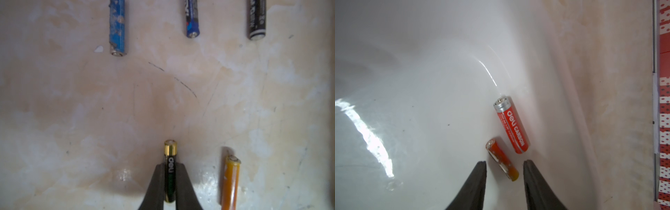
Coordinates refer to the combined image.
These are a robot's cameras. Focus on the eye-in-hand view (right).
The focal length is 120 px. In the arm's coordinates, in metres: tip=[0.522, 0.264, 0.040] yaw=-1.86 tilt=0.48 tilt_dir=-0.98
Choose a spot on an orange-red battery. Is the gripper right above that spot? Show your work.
Orange-red battery: pixel (498, 154)
Going straight down, the gripper lands at: (500, 163)
Gap right in the image ≈ -0.001 m
Gap up in the image ≈ 0.008 m
Image right, in the arm's axes = (cos(yaw), sin(yaw)) = (cos(-1.86), sin(-1.86)) = (-0.285, -0.958)
Image up, in the arm's axes = (-sin(yaw), cos(yaw)) = (0.958, -0.285)
Move = gap right · image right + gap up · image up = -0.001 · (-0.285, -0.958) + 0.008 · (0.958, -0.285) = (0.008, -0.001) m
New position = tip + move = (0.522, 0.264) + (0.008, -0.001) = (0.530, 0.263) m
Distance to move = √(0.008² + (-0.001)²) = 0.008 m
Lined up (within 0.02 m)? 0.008 < 0.02, so yes
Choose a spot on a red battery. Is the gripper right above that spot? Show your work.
Red battery: pixel (512, 126)
Going straight down, the gripper lands at: (500, 163)
Gap right in the image ≈ 0.008 m
Gap up in the image ≈ 0.032 m
Image right, in the arm's axes = (cos(yaw), sin(yaw)) = (cos(-1.86), sin(-1.86)) = (-0.285, -0.958)
Image up, in the arm's axes = (-sin(yaw), cos(yaw)) = (0.958, -0.285)
Move = gap right · image right + gap up · image up = 0.008 · (-0.285, -0.958) + 0.032 · (0.958, -0.285) = (0.028, -0.017) m
New position = tip + move = (0.522, 0.264) + (0.028, -0.017) = (0.550, 0.247) m
Distance to move = √(0.028² + (-0.017)²) = 0.033 m
Lined up (within 0.02 m)? 0.033 ≥ 0.02, so no
